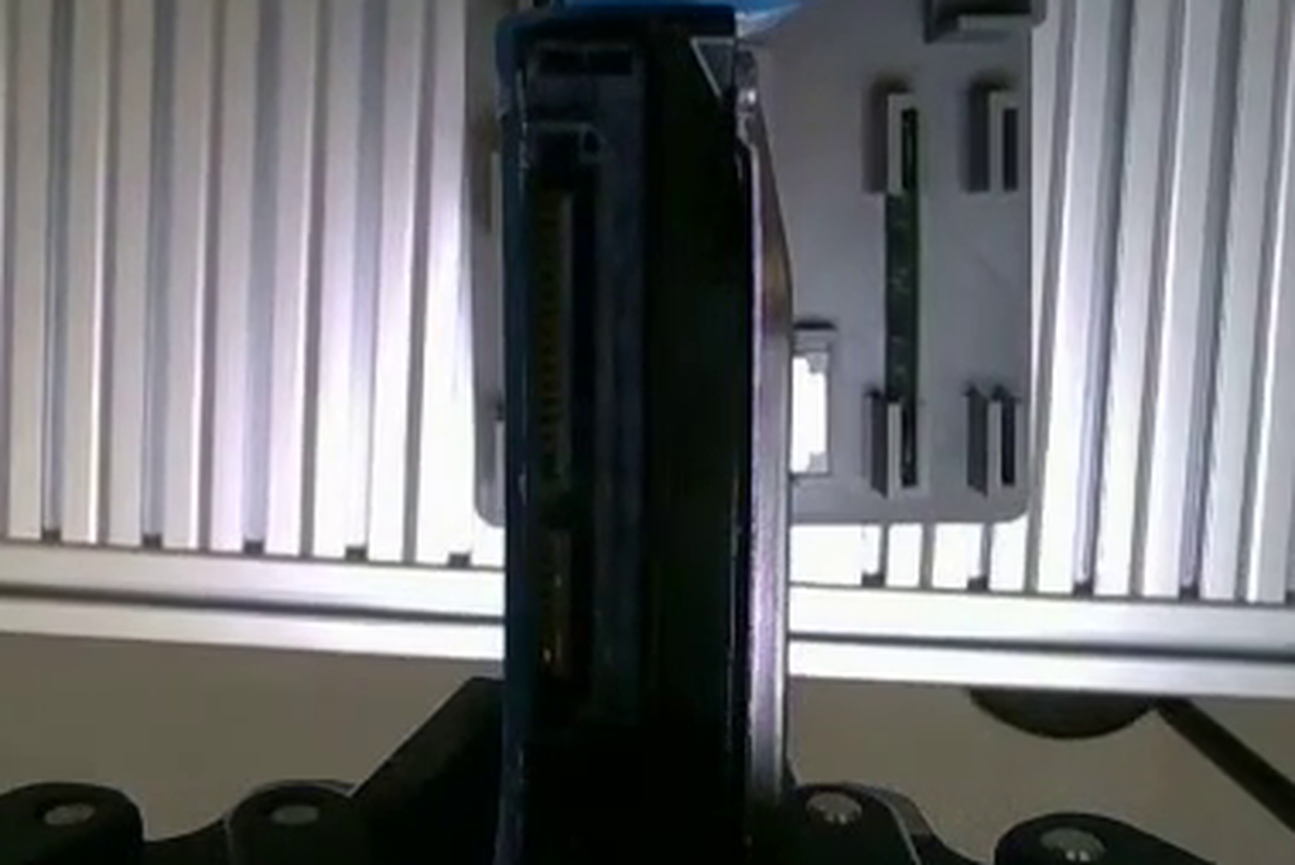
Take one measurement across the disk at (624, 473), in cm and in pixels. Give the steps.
Actual span ≈ 2.4 cm
Edges: (508, 469), (785, 479)
Span in the image = √((785 − 508)² + (479 − 469)²) = 277 px
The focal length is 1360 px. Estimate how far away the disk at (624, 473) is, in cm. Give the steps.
Depth = focal length × actual span ÷ span in the image = 1360 × 2.4 ÷ 277 = 11.8 cm
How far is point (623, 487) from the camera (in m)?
0.116
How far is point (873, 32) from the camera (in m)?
0.509
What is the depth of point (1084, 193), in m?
0.522
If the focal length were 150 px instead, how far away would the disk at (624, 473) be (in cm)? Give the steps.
Depth = focal length × actual span ÷ span in the image = 150 × 2.4 ÷ 277 = 1.3 cm
